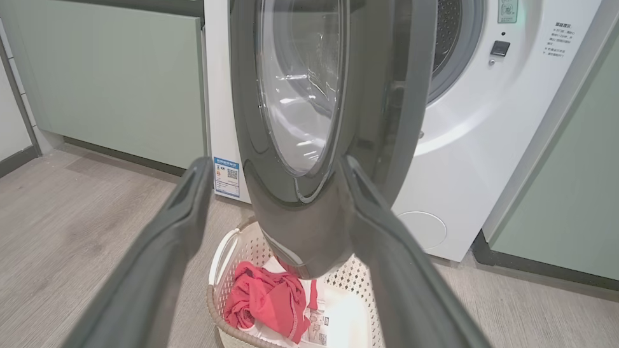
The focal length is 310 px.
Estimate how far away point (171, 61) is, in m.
0.66
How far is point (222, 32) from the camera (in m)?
0.58
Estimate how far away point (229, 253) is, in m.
0.53
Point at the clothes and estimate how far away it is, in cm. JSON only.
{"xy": [266, 303], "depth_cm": 46.5}
